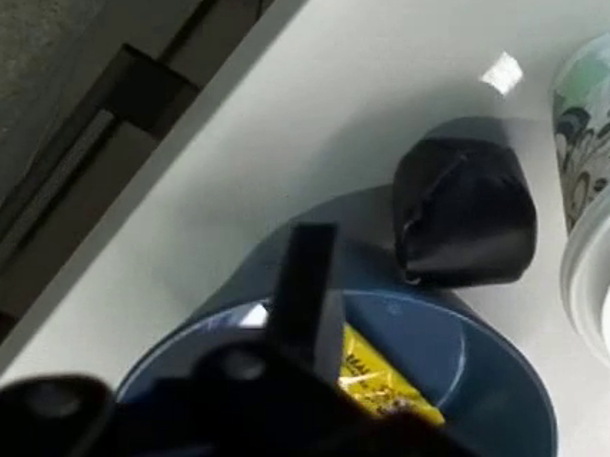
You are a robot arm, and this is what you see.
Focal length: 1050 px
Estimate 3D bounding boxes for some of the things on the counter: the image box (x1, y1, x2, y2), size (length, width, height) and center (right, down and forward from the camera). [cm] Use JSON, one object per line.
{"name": "black plastic object", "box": [393, 137, 537, 288], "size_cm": [5.1, 3.9, 5.8], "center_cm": [5.8, -1.4, 38.5]}

